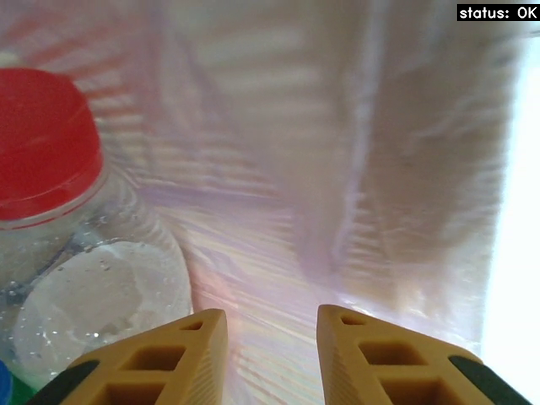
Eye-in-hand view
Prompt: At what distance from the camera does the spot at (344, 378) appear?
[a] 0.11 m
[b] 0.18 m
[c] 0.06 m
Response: [c] 0.06 m

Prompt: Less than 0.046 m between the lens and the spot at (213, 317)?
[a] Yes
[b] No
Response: [b] No

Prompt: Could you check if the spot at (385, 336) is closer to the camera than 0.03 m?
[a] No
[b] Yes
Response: [a] No

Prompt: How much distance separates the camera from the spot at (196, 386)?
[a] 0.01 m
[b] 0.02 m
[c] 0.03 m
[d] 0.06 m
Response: [d] 0.06 m

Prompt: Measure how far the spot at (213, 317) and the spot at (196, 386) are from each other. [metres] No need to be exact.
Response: 0.02 m.

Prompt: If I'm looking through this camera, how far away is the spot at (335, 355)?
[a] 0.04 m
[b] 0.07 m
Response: [b] 0.07 m

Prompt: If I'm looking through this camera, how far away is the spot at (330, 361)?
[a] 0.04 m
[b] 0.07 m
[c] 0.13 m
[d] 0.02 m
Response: [b] 0.07 m

